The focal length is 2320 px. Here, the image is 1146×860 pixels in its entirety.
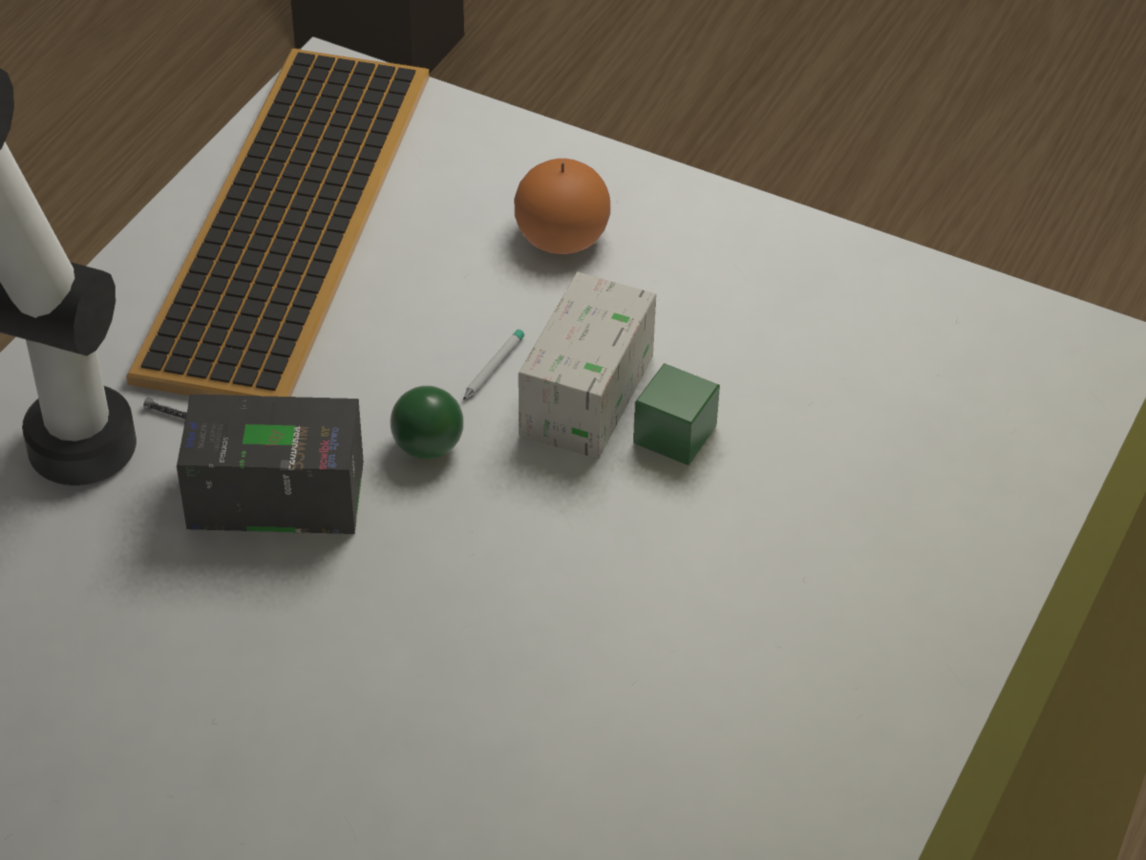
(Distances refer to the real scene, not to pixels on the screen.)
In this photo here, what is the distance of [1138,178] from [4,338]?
163.1 centimetres

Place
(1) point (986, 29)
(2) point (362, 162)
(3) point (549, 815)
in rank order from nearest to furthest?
(3) point (549, 815) → (2) point (362, 162) → (1) point (986, 29)

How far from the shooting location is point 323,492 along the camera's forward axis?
1.707m

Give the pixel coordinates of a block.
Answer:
[676, 414]

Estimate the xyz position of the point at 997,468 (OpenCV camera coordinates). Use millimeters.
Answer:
(328, 30, 1795)

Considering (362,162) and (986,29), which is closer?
(362,162)

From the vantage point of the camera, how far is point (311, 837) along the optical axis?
155.6 cm

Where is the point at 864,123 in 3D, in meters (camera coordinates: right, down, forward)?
(0.435, -0.457, 3.462)

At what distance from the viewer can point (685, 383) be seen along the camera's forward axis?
5.859 feet

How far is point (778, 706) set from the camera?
163.6 centimetres

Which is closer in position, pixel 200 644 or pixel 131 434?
pixel 200 644

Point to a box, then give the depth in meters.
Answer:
[586,365], 1.767 meters

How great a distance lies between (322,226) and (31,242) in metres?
0.406

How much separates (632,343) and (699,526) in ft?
0.508

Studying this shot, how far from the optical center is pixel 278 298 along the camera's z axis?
1.891 metres

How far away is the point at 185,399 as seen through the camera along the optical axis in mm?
1835

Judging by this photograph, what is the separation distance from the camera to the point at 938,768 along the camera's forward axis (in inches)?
63.05

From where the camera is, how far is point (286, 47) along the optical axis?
357.1cm

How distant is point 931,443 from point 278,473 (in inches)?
20.07
